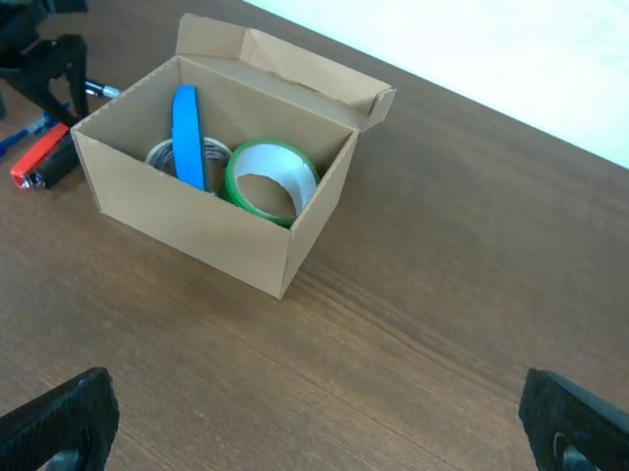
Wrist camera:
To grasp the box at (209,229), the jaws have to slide left.
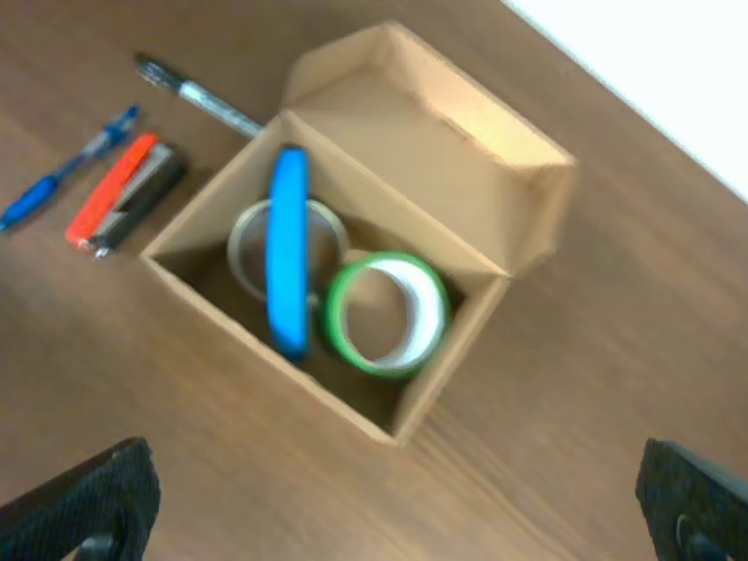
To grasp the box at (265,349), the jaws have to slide left.
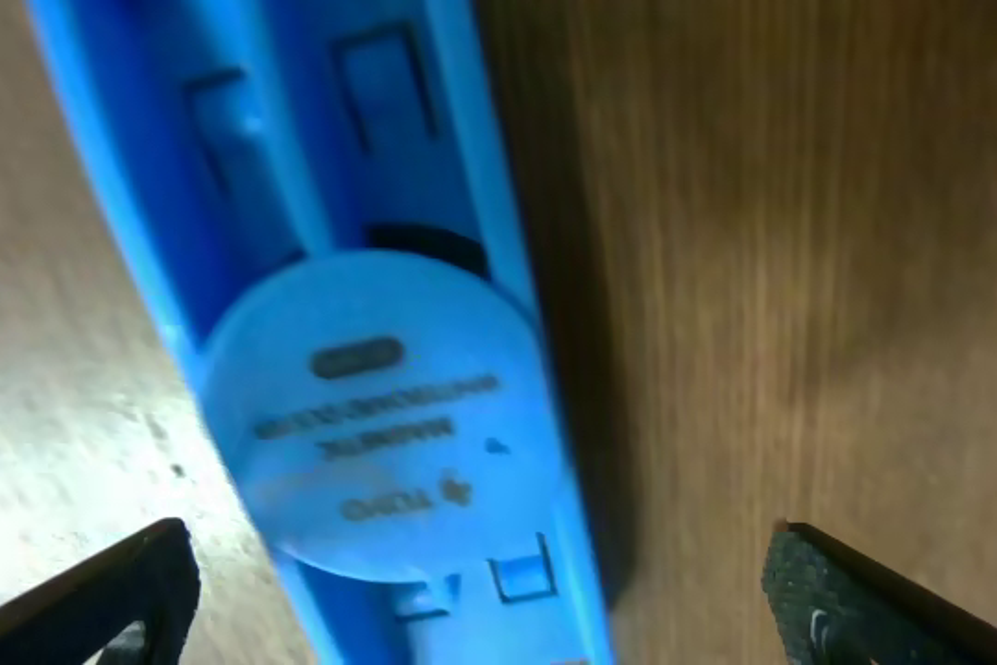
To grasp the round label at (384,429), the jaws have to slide left.
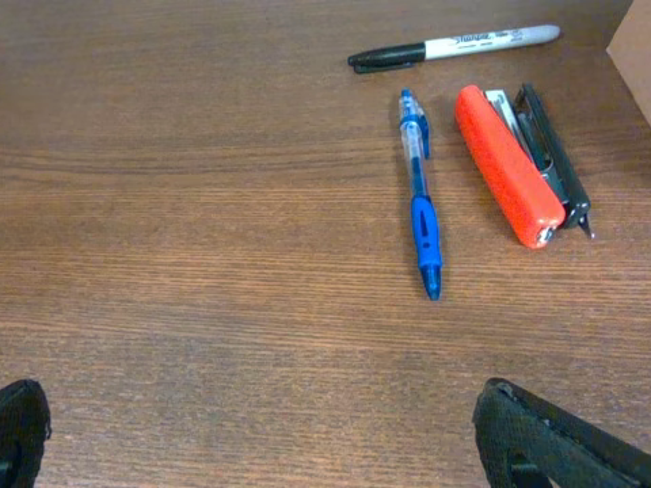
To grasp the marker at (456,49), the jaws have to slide right.
